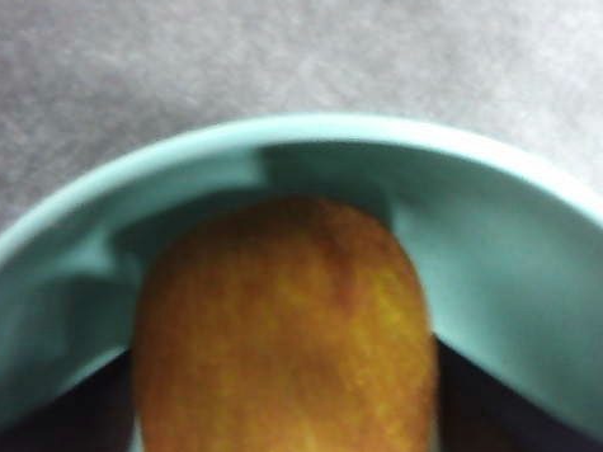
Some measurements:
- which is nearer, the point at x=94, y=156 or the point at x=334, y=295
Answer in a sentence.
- The point at x=334, y=295 is closer to the camera.
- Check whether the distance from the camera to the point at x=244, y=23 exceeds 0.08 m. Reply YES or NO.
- YES
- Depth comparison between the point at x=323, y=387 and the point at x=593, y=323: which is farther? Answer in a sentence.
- I think the point at x=593, y=323.
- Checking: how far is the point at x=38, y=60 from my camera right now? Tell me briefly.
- 0.117 m from the camera.
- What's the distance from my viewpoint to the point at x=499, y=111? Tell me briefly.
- 0.129 m, roughly.
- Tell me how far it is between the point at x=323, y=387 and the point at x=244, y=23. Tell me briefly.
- Looks like 0.074 m.
